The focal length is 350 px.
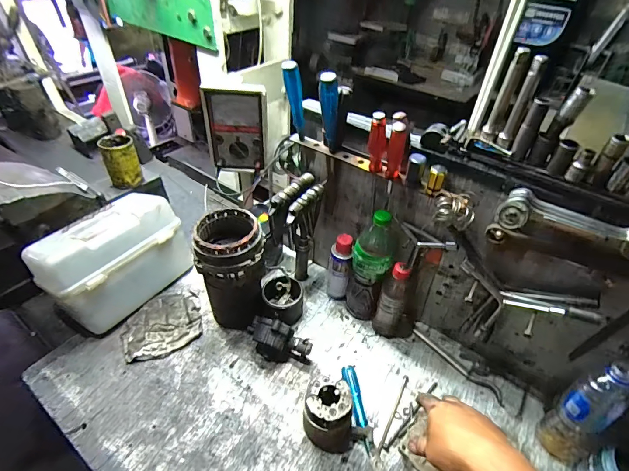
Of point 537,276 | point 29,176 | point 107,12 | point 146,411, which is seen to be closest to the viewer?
point 537,276

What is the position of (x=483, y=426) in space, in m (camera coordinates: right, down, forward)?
(0.201, 0.227, 0.413)

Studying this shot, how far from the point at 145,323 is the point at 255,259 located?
29.9 centimetres

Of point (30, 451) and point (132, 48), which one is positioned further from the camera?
point (132, 48)

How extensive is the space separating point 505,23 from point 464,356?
588 mm

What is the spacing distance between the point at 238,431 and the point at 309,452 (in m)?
0.13

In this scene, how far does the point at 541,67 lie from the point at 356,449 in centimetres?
61.1

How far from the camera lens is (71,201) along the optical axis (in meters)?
0.77

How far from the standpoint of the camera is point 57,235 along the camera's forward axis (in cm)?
70.1

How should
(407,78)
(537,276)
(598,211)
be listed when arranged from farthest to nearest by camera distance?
1. (407,78)
2. (537,276)
3. (598,211)

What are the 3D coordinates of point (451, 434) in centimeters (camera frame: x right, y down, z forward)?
(15.9, 23.2, 40.3)

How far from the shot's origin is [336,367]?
2.250 ft

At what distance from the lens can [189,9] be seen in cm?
93.5

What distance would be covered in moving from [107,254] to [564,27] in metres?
2.67

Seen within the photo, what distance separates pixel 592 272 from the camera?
488 millimetres

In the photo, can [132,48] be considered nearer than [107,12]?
No

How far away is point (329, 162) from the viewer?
0.65 metres

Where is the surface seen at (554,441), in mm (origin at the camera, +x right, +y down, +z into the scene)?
(411, 353, 594)

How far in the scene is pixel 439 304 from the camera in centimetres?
70.7

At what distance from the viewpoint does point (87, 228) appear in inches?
27.88

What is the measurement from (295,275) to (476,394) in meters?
0.46

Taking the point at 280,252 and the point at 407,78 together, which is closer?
the point at 280,252

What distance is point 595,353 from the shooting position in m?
0.55
